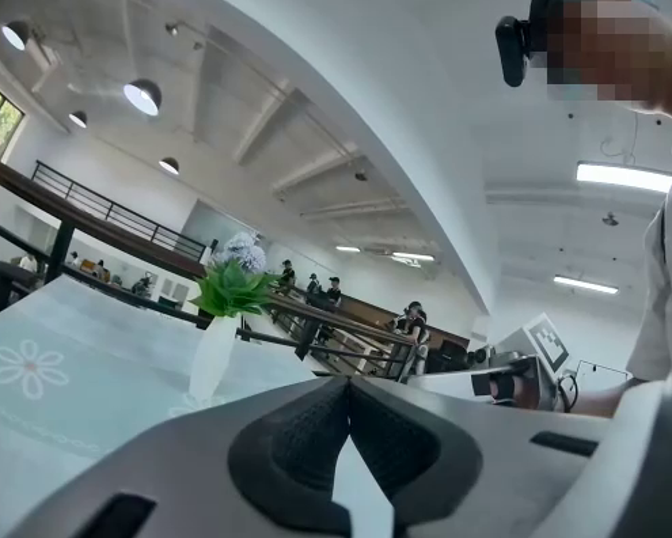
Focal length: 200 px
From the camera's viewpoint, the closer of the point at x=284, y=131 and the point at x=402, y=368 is the point at x=402, y=368.
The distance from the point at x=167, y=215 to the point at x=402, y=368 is 6.22 m.
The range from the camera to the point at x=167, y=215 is 4.51 m.
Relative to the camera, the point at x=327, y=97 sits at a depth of 1.04 m.
